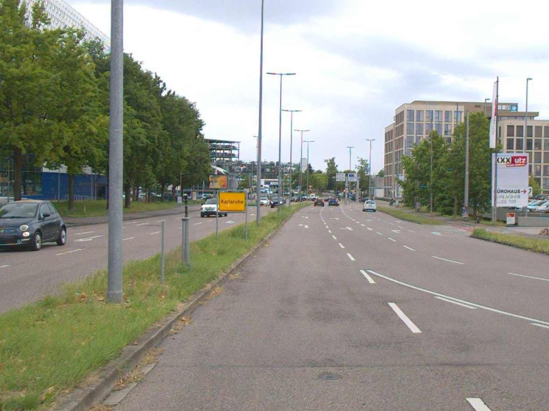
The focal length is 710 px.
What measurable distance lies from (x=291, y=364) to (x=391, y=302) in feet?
16.1

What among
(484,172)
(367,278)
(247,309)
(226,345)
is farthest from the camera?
(484,172)

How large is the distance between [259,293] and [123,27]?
5127mm

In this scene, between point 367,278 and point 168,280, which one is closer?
point 168,280

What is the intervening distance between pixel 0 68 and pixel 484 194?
1722 inches

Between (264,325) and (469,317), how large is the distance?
310cm

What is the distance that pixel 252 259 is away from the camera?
65.6 feet

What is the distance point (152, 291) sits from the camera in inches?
392

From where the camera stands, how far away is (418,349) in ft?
25.8

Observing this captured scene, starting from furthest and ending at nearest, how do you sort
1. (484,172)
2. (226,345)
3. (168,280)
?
(484,172) → (168,280) → (226,345)

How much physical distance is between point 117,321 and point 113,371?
2087 mm

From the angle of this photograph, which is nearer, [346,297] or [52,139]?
[346,297]

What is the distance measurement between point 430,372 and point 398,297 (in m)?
5.70

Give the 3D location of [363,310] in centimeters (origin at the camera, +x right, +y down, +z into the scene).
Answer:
(136, 153, 1083)

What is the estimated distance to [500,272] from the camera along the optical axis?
18.5 meters

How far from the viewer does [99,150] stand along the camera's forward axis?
189 ft

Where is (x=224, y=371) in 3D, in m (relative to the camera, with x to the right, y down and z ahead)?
(-0.47, 1.51, 6.85)

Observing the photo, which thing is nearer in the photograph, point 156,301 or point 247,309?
point 156,301

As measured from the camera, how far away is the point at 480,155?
213 ft

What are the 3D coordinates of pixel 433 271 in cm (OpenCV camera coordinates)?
(411, 163, 1812)

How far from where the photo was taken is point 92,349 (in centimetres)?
638

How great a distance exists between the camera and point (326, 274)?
651 inches

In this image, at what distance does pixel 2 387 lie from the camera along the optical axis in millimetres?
5646
